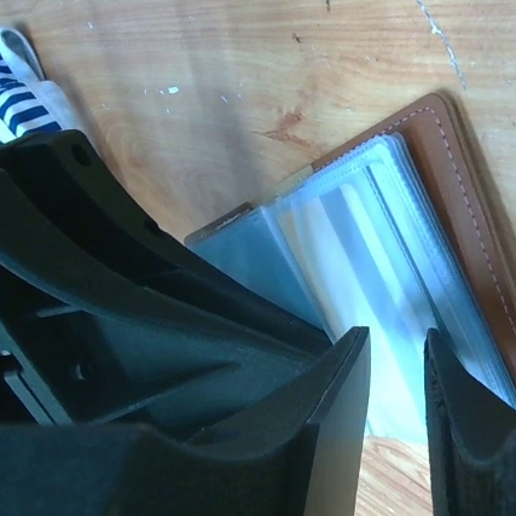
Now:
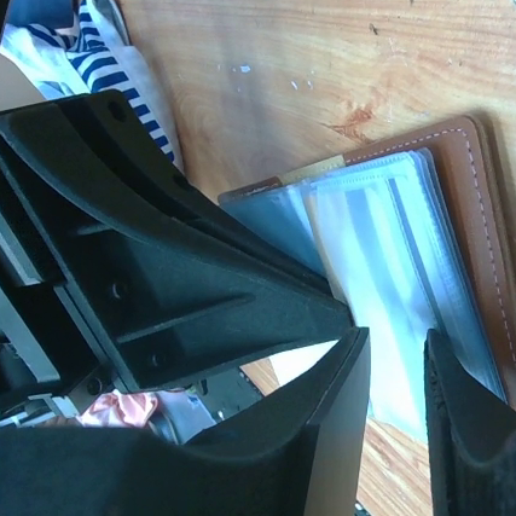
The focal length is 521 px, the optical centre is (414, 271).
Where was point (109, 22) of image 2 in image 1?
[21, 59]
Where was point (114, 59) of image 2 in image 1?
[31, 94]
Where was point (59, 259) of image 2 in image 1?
moved
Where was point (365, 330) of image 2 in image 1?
moved
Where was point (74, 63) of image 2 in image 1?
out of view
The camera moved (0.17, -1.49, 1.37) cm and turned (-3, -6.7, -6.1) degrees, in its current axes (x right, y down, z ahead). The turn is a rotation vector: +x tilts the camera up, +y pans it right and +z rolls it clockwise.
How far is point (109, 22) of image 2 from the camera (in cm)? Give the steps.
Same point in image 1: (21, 59)
Lens distortion: too large to triangulate
Depth ≈ 29.7 cm
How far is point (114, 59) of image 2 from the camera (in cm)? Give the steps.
Same point in image 1: (31, 94)
Lens distortion: small
Corrected for the turn = (31, 94) rotated by (3, 6.7, 6.1) degrees = (132, 42)
Disparity in x = 132 − 114 = 18 px
Pixels from centre = 132 − 414 = -282 px
Depth = (focal length × move right − pixels from centre × move ahead) ÷ disparity = (521 × 0.17 − (-282) × 1.37) ÷ 18 = (88.57 − (-386.34)) ÷ 18 = 474.91 ÷ 18 = 26.4 cm
